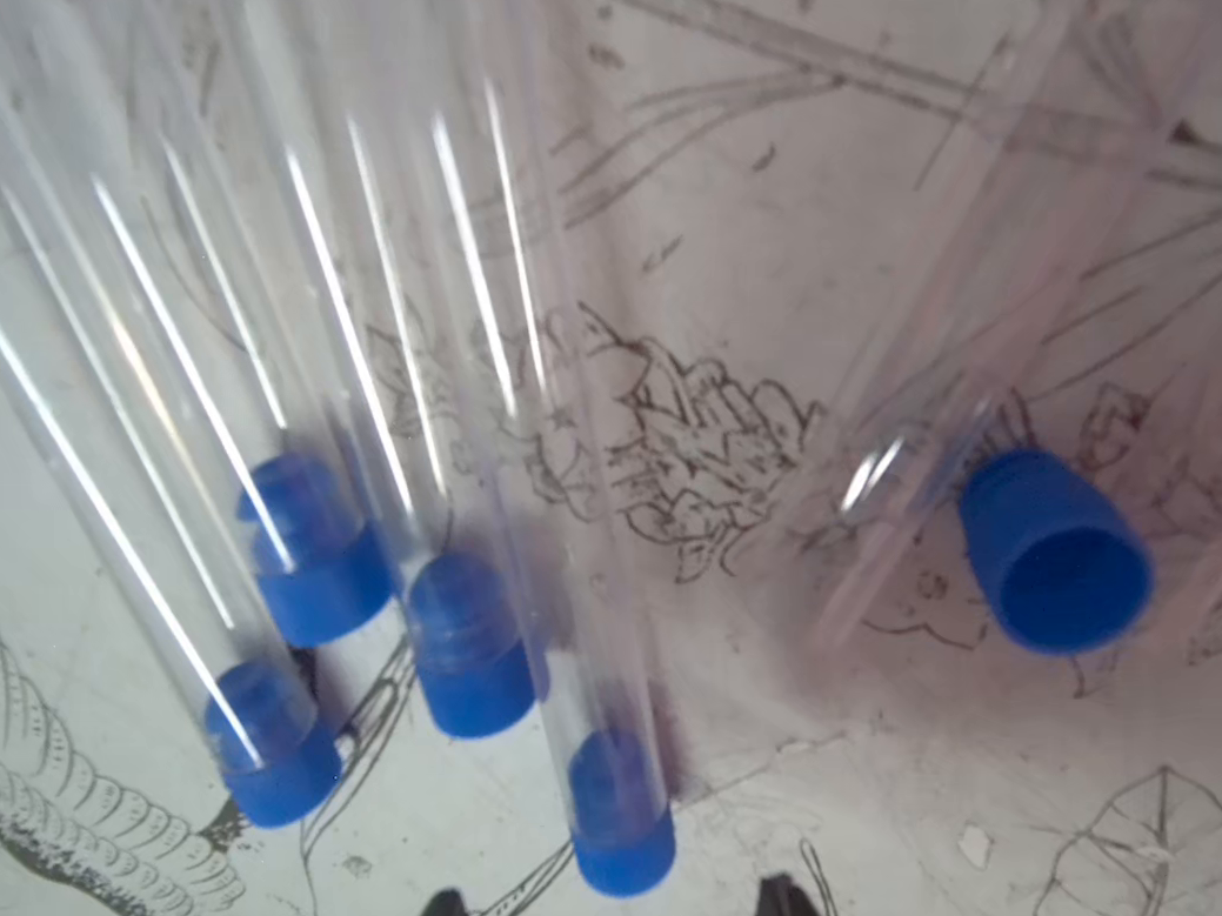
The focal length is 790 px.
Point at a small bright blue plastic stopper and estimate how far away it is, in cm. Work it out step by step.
Position in the image: (285, 773)
Edge pixels: (233, 668), (306, 814)
Span in the image = sqrt((306 - 233)^2 + (814 - 668)^2) = 163 px
True span ≈ 2.3 cm
Distance from the camera = focal length * true span / span in the image = 790 * 2.3 / 163 = 11.1 cm
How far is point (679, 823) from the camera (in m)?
0.129
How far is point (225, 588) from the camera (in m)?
0.116
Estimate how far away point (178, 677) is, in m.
0.126
